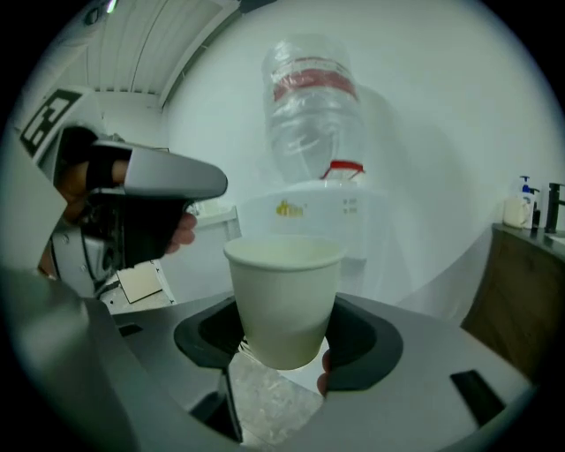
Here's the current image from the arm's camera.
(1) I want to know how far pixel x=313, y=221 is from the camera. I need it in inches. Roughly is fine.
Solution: 8 inches
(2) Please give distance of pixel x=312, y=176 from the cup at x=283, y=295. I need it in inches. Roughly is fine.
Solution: 10 inches
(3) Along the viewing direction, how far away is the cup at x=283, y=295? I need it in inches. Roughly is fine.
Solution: 2 inches
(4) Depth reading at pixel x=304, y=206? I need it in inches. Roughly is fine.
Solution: 8 inches
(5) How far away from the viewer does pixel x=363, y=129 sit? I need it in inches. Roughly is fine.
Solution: 9 inches
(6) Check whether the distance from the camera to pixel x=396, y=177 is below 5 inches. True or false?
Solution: False
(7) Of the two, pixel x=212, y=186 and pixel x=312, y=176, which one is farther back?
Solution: Pixel x=312, y=176
